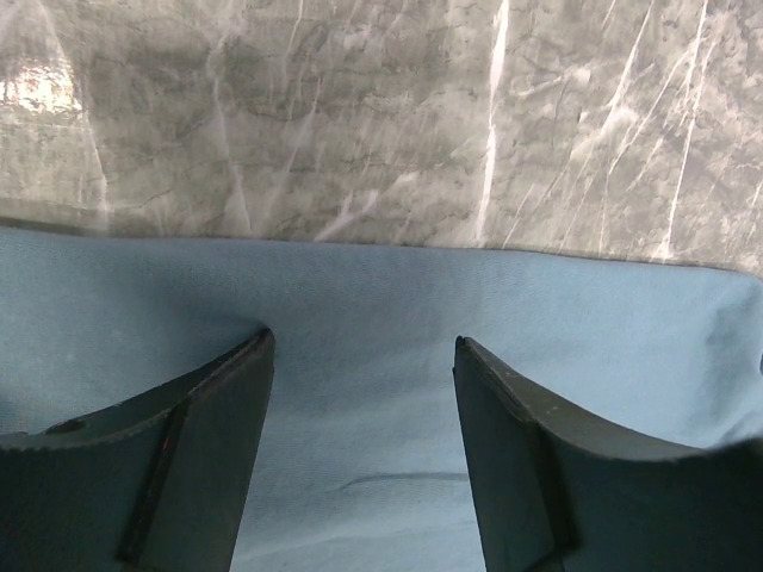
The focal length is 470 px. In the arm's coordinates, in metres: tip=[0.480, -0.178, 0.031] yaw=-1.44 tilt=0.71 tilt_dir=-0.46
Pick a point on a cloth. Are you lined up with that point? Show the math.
Cloth: at (650, 346)
Where the gripper would land if it went straight down: (345, 328)
Offset right in the image ≈ 0.171 m
Offset up in the image ≈ -0.038 m
Image right, in the arm's axes = (cos(yaw), sin(yaw)) = (cos(-1.44), sin(-1.44)) = (0.130, -0.991)
Image up, in the arm's axes = (-sin(yaw), cos(yaw)) = (0.991, 0.130)
Move = offset right × image right + offset up × image up = 0.171 × (0.130, -0.991) + (-0.038) × (0.991, 0.130) = (-0.015, -0.174) m
Target = tip + move = (0.480, -0.178) + (-0.015, -0.174) = (0.465, -0.352) m
Distance to move = √((-0.015)² + (-0.174)²) = 0.175 m
Lined up (within 0.02 m)? 0.175 ≥ 0.02, so no
